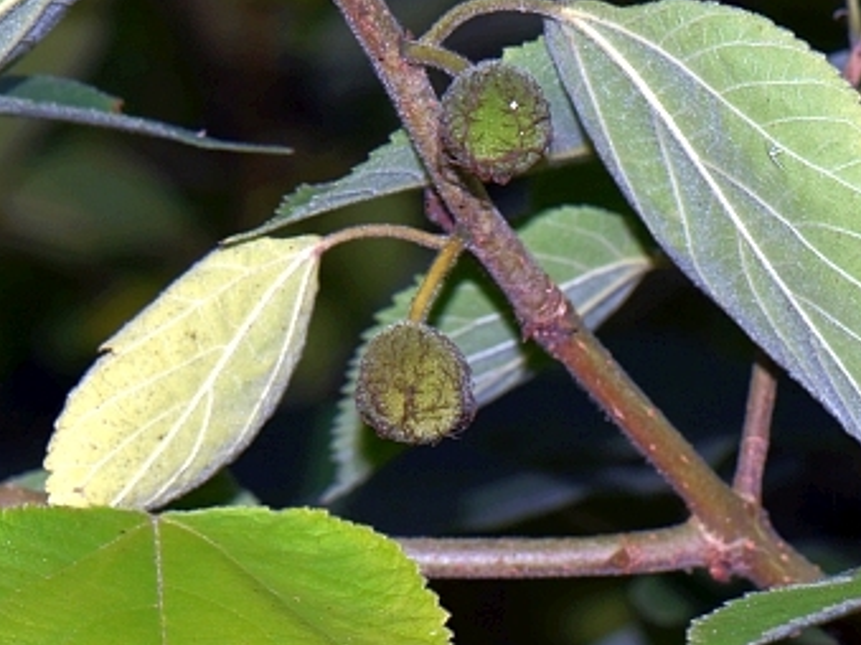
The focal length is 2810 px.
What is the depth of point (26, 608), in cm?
41.4
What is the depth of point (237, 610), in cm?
41.8
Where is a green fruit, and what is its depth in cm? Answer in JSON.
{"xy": [415, 384], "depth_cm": 43.1}
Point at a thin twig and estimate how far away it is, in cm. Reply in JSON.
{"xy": [755, 432], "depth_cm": 48.1}
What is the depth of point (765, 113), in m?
0.420
